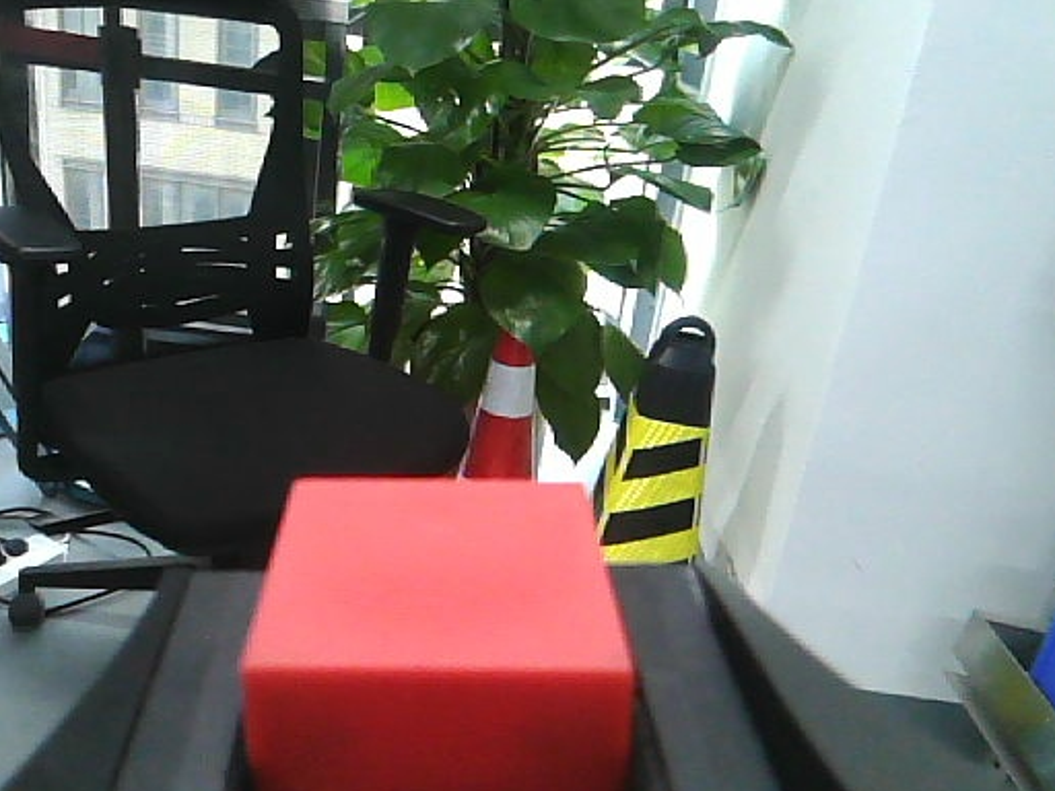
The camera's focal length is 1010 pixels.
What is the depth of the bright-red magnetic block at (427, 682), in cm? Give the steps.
Actual size ≈ 3.0 cm
Endpoints: (244, 682), (633, 682)
Apparent size = 633 − 244 = 389 px
Distance = focal length × actual size ÷ apparent size = 1010 × 3.0 ÷ 389 = 7.8 cm
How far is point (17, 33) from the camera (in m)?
1.370
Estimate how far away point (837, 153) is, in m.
1.383
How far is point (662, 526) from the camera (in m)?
1.456
